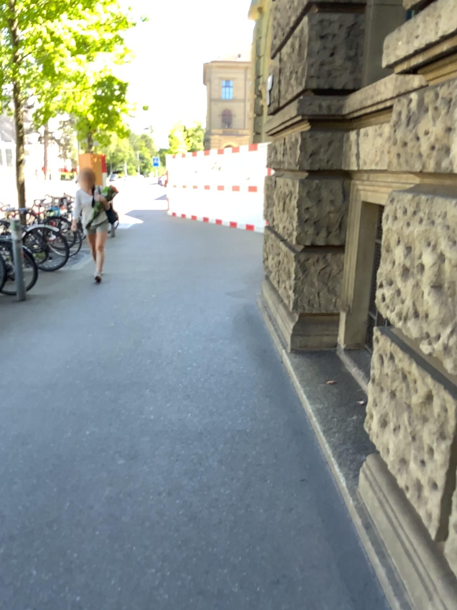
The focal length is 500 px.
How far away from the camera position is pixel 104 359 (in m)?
3.91

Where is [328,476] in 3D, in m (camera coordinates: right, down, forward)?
(0.47, 0.81, 2.36)

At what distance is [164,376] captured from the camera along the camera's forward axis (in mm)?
3572

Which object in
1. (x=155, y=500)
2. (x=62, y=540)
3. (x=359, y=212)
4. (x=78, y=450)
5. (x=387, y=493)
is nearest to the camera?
(x=387, y=493)

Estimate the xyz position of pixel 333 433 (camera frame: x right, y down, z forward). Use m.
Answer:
(0.54, 0.68, 2.61)

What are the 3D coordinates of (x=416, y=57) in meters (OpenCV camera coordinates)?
(0.55, -0.73, 1.48)

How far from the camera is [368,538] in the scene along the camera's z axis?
189 centimetres

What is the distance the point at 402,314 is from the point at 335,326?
2141 millimetres

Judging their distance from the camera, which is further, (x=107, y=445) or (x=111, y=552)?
(x=107, y=445)

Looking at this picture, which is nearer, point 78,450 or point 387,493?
point 387,493

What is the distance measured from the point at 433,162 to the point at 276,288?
3.23 metres

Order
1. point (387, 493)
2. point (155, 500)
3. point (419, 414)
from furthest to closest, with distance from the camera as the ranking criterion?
1. point (155, 500)
2. point (387, 493)
3. point (419, 414)

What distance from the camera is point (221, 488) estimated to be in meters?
2.30

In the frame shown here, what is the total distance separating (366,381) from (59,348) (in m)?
2.52

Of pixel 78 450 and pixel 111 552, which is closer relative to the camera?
pixel 111 552

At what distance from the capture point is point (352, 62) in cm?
326

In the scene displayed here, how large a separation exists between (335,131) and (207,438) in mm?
2120

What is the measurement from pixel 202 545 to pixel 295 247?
2.19 metres

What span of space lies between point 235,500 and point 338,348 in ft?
5.53

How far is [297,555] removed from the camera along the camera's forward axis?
1.89 meters

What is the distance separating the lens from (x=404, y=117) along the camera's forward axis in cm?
160

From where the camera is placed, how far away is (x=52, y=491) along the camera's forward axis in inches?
90.7

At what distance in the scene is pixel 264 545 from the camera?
6.36ft
